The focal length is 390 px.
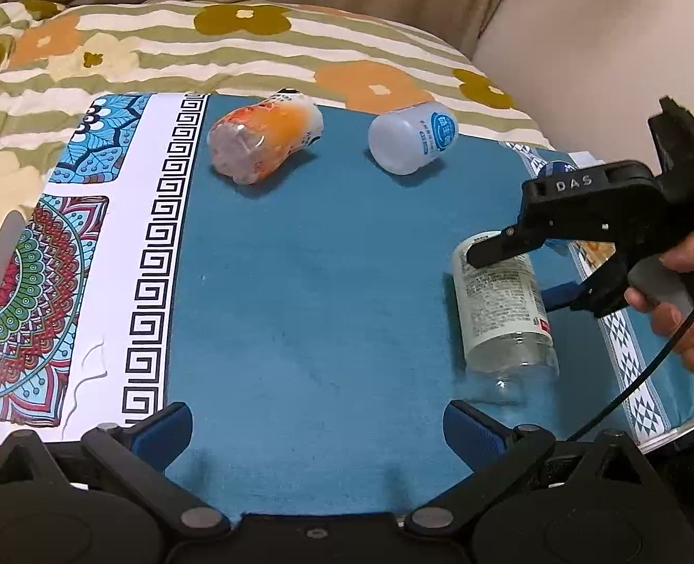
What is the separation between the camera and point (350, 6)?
1.159 m

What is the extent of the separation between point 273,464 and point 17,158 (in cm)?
65.6

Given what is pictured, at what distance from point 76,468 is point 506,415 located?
25.5 centimetres

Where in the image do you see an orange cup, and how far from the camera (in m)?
(262,138), 0.257 m

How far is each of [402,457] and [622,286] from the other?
180mm

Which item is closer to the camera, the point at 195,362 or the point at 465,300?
the point at 195,362

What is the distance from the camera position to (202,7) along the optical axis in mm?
834

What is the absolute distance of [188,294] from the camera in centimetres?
23.1

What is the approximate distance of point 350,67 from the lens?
81.3 cm

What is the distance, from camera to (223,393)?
0.671 feet

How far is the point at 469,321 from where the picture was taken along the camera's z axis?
0.239 m

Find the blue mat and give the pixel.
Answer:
(303, 277)

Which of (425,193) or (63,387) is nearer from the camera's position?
(63,387)

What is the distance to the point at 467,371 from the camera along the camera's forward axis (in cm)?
25.7

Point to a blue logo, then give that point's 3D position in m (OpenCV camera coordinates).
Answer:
[443, 130], at (0.087, -0.136, 0.326)

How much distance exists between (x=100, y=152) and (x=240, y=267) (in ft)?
0.579

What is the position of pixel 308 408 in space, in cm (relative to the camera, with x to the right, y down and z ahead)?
(-2.2, 7.2, 21.4)

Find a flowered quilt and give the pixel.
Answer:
(220,40)

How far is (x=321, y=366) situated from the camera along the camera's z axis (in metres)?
0.230

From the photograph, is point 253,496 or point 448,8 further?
point 448,8

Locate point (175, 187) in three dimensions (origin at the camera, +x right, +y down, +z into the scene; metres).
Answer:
(-0.130, -0.075, 0.275)
